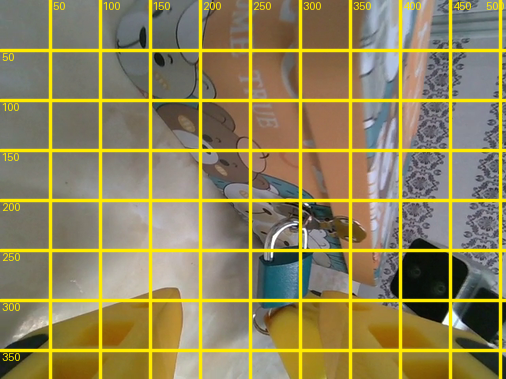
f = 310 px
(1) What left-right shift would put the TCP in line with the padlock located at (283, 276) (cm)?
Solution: Right 1.4 centimeters.
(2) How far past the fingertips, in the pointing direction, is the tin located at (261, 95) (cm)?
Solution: 1.2 centimeters.
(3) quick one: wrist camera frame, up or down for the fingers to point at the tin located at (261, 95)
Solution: Up.
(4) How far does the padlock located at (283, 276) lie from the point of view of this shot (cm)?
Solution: 13.2 centimeters.
